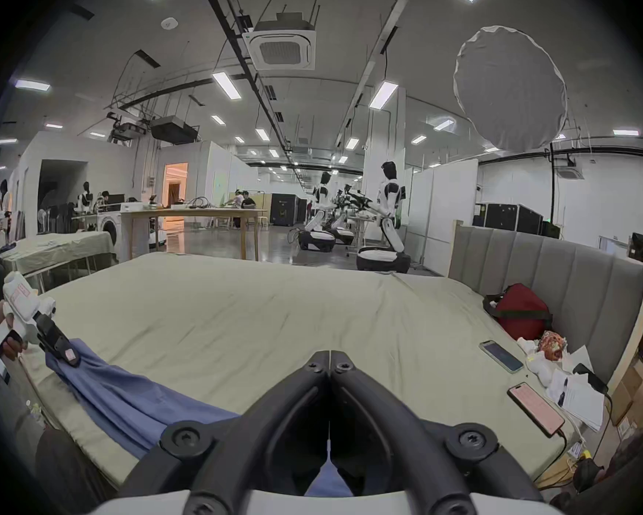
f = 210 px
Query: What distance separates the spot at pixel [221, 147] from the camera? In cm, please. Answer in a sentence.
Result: The spot at pixel [221, 147] appears at a camera distance of 652.3 cm.
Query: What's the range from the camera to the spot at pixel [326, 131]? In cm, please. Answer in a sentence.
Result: The distance from the camera to the spot at pixel [326, 131] is 770.7 cm.
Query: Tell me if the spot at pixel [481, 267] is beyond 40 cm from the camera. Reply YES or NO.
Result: YES.
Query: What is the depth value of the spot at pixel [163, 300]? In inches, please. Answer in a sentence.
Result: Looking through the camera, the spot at pixel [163, 300] is about 22.0 in away.
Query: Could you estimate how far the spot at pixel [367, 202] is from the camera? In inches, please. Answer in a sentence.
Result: The spot at pixel [367, 202] has a depth from the camera of 94.4 in.
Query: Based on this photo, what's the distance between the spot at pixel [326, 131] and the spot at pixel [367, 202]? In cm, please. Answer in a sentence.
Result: The spot at pixel [326, 131] and the spot at pixel [367, 202] sit about 701.7 cm from each other.
